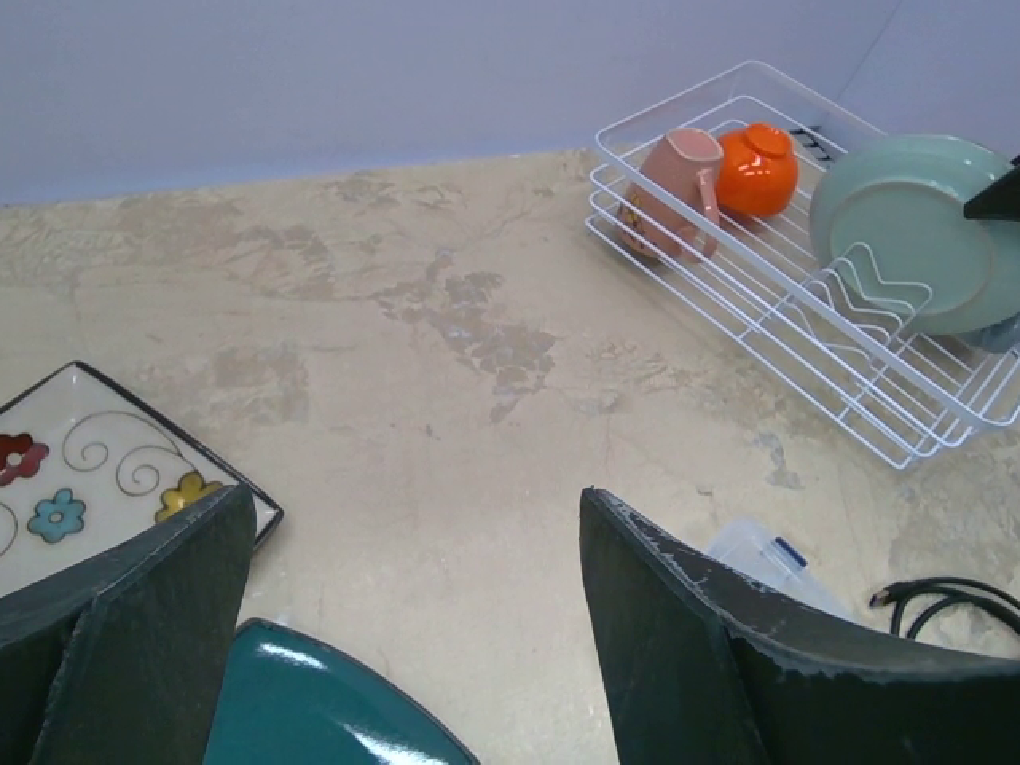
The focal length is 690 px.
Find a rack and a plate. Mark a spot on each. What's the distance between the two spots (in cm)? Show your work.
Rack: pixel (818, 346), depth ~ 66.8 cm
Plate: pixel (893, 192), depth ~ 57.9 cm
Difference in the image plane ~ 12.8 cm
Depth difference = 66.8 - 57.9 = 8.9 cm
Straight-line distance = sqrt(difference in the image plane**2 + depth difference**2) = sqrt(12.8**2 + 8.9**2) = 15.6 cm
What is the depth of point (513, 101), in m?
0.750
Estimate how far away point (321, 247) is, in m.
0.656
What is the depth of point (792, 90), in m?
0.881
